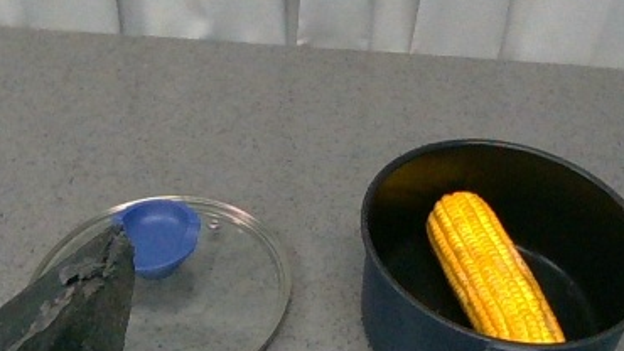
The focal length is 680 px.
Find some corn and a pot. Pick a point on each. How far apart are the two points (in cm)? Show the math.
Corn: at (500, 292), depth ≈ 37.8 cm
Pot: at (580, 238), depth ≈ 44.4 cm
Offset across the image ≈ 7.1 cm
Depth offset = 44.4 - 37.8 = 6.6 cm
Total distance = sqrt(offset across the image^2 + depth offset^2) = sqrt(7.1^2 + 6.6^2) = 9.7 cm
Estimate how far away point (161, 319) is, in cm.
41.9
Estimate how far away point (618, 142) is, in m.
0.625
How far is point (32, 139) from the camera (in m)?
0.572
